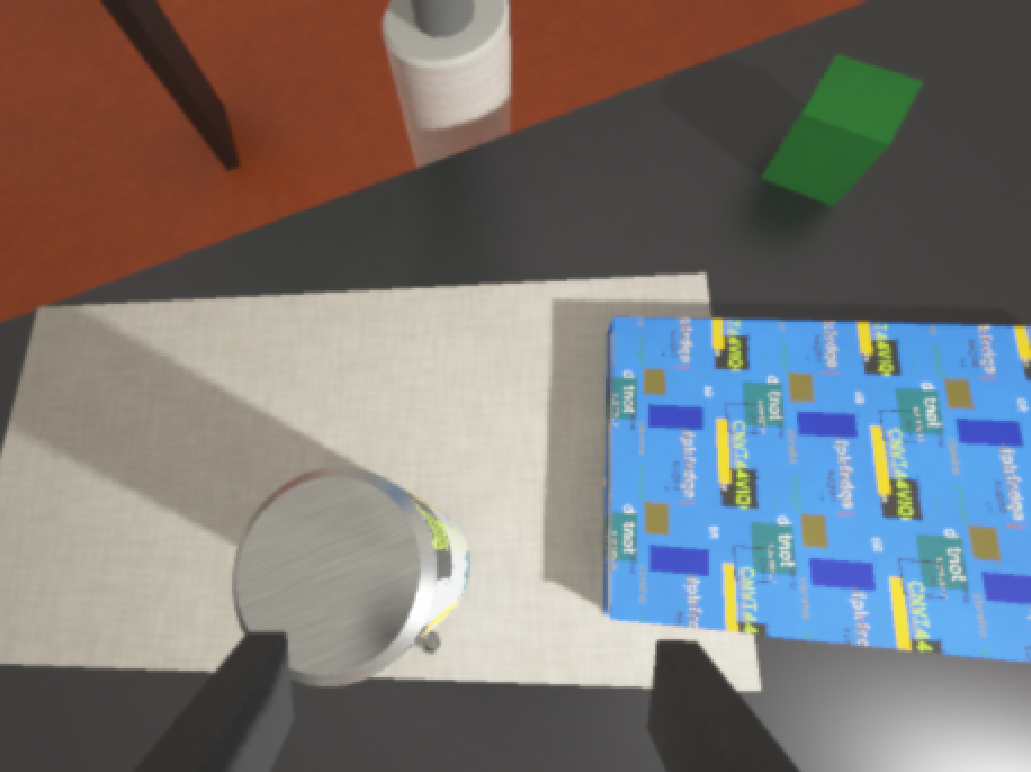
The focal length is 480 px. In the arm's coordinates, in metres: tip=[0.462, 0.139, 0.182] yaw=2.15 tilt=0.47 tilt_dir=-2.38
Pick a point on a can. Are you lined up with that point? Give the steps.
Can: at (347, 572)
Spot straight below the gripper: (497, 604)
Gap right in the image ≈ -0.041 m
Gap up in the image ≈ 0.019 m
Image right, in the arm's axes = (cos(yaw), sin(yaw)) = (cos(2.15), sin(2.15)) = (-0.547, 0.837)
Image up, in the arm's axes = (-sin(yaw), cos(yaw)) = (-0.837, -0.547)
Move = gap right * image right + gap up * image up = -0.041 * (-0.547, 0.837) + 0.019 * (-0.837, -0.547) = (0.007, -0.045) m
Target = tip + move = (0.462, 0.139) + (0.007, -0.045) = (0.469, 0.094) m
Distance to move = sqrt(0.007^2 + (-0.045)^2) = 0.046 m
Lined up (within 0.02 m)? 0.046 >= 0.02, so no
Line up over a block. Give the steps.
Block: at (840, 129)
Spot straight below the gripper: (497, 604)
Gap right in the image ≈ 0.182 m
Gap up in the image ≈ 0.245 m
Image right, in the arm's axes = (cos(yaw), sin(yaw)) = (cos(2.15), sin(2.15)) = (-0.547, 0.837)
Image up, in the arm's axes = (-sin(yaw), cos(yaw)) = (-0.837, -0.547)
Move = gap right * image right + gap up * image up = 0.182 * (-0.547, 0.837) + 0.245 * (-0.837, -0.547) = (-0.305, 0.018) m
Target = tip + move = (0.462, 0.139) + (-0.305, 0.018) = (0.157, 0.157) m
Distance to move = sqrt((-0.305)^2 + 0.018^2) = 0.306 m
Lined up before moving (within 0.02 m)? 0.306 >= 0.02, so no
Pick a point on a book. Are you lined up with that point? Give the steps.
Book: at (825, 482)
Spot straight below the gripper: (497, 604)
Gap right in the image ≈ 0.158 m
Gap up in the image ≈ 0.062 m
Image right, in the arm's axes = (cos(yaw), sin(yaw)) = (cos(2.15), sin(2.15)) = (-0.547, 0.837)
Image up, in the arm's axes = (-sin(yaw), cos(yaw)) = (-0.837, -0.547)
Move = gap right * image right + gap up * image up = 0.158 * (-0.547, 0.837) + 0.062 * (-0.837, -0.547) = (-0.138, 0.098) m
Target = tip + move = (0.462, 0.139) + (-0.138, 0.098) = (0.324, 0.237) m
Distance to move = sqrt((-0.138)^2 + 0.098^2) = 0.169 m
Lined up (within 0.02 m)? 0.169 >= 0.02, so no
